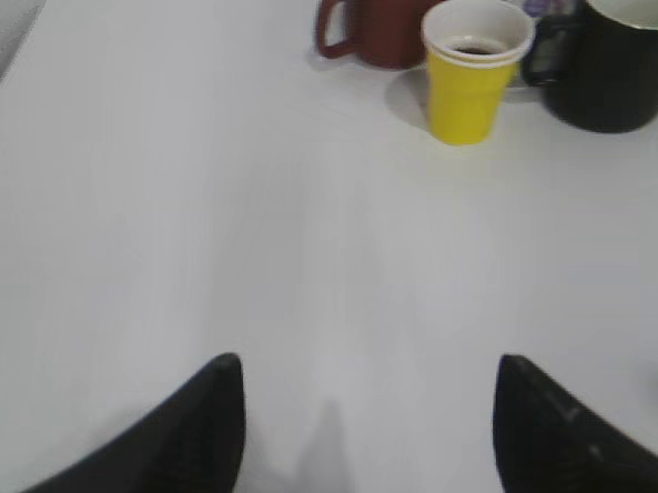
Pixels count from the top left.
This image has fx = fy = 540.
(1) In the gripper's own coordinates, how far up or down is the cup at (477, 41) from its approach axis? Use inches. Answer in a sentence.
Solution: Go 2.9 inches up.
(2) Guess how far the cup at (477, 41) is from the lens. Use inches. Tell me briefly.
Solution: Approximately 15.3 inches.
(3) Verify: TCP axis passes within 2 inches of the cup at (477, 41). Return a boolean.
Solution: False
